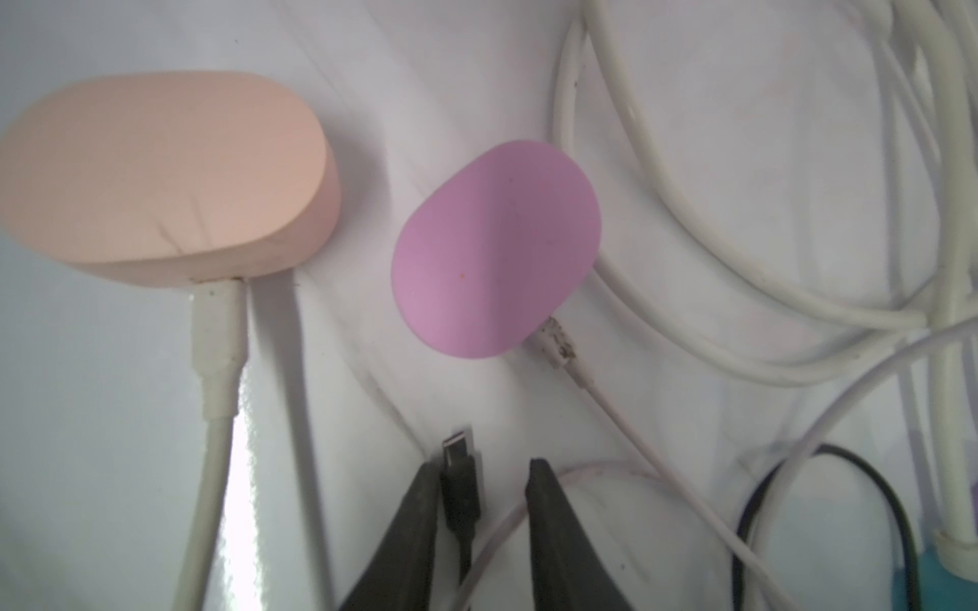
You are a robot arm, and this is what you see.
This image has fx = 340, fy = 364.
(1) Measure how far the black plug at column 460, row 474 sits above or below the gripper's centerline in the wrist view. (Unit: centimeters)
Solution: 0.5 centimeters up.
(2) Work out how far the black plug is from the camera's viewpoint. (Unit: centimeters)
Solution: About 9.3 centimeters.
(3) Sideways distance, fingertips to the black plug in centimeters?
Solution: 0.5 centimeters left.
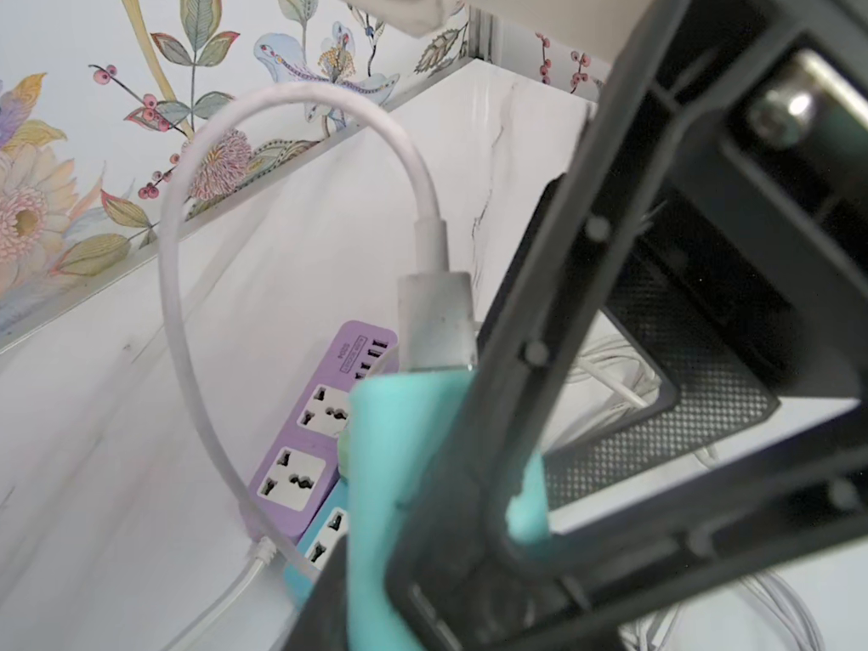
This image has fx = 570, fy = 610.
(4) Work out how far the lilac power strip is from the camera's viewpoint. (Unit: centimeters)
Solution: About 37.1 centimeters.
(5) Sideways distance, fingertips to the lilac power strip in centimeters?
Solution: 10.7 centimeters left.
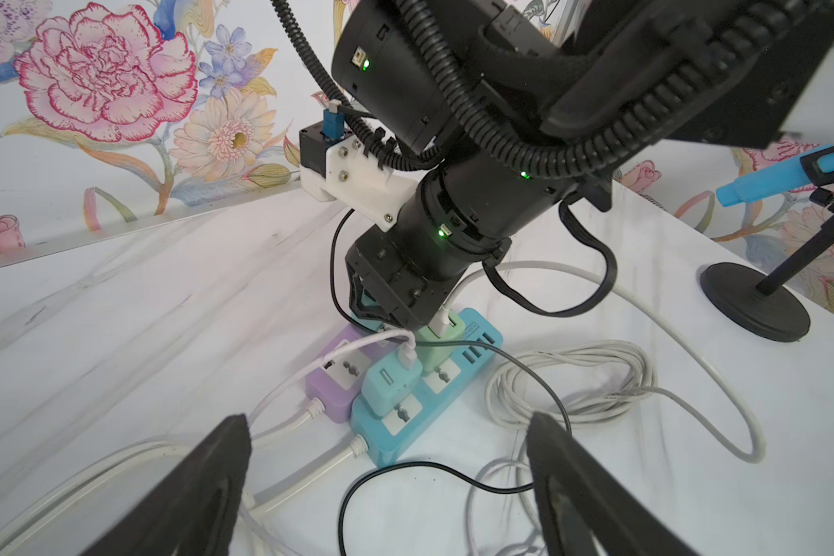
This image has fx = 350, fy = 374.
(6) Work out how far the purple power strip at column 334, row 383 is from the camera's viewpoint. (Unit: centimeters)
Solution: About 28.8 centimeters.
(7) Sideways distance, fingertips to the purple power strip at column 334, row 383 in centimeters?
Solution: 4.6 centimeters left.
